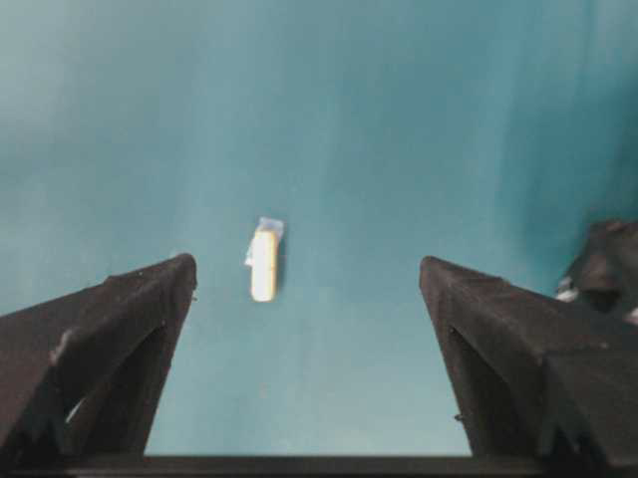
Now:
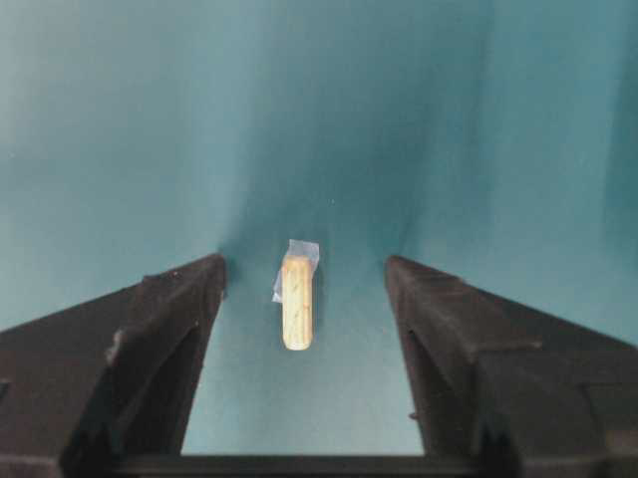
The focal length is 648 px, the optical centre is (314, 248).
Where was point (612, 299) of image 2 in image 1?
[501, 276]
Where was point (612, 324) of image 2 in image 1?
hidden
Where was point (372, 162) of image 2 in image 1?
[326, 162]
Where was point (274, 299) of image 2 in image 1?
[246, 262]
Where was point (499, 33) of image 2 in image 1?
[425, 72]
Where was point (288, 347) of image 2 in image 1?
[255, 299]
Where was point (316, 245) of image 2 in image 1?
[282, 223]
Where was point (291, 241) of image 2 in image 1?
[262, 218]
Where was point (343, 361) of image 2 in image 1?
[296, 314]
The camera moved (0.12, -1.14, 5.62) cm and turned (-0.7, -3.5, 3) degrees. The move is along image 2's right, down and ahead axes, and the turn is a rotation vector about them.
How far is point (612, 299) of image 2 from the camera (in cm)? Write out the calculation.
In image 1: (501, 276)
Lens distortion: small
Without the rotation = (501, 276) rotated by (0.7, 3.5, -3) degrees = (546, 257)
Shift in x = 546 - 612 = -66 px
Pixels from centre = 546 - 314 = 232 px
Depth = (focal length · move right - pixels from centre · move ahead) / shift = (648 · 0.12 - 232 · 5.62) / (-66) = (77.76 - 1303.84) / (-66) = -1226.08 / (-66) = 18.6 cm
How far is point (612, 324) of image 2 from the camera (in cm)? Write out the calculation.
In image 1: hidden, so can't triangulate
Estimated depth ≈ 18.8 cm
